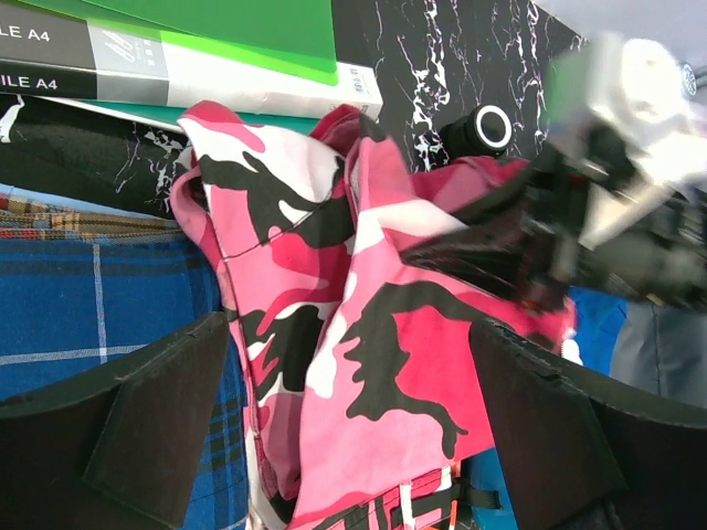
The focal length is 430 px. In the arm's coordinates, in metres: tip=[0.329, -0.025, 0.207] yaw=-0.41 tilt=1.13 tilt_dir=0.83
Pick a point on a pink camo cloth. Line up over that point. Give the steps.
Pink camo cloth: pixel (365, 411)
Spot straight below the gripper: (243, 329)
Gap right in the picture ≈ 0.087 m
Gap up in the picture ≈ -0.050 m
Picture right, in the arm's axes = (cos(yaw), sin(yaw)) = (cos(-0.41), sin(-0.41)) = (0.917, -0.399)
Picture up, in the arm's axes = (-sin(yaw), cos(yaw)) = (0.399, 0.917)
Move = gap right × picture right + gap up × picture up = 0.087 × (0.917, -0.399) + (-0.050) × (0.399, 0.917) = (0.060, -0.081) m
Target = tip + move = (0.329, -0.025) + (0.060, -0.081) = (0.389, -0.106) m
Length of the move = √(0.060² + (-0.081)²) = 0.101 m
Lined up already (within 0.02 m)? 0.101 ≥ 0.02, so no
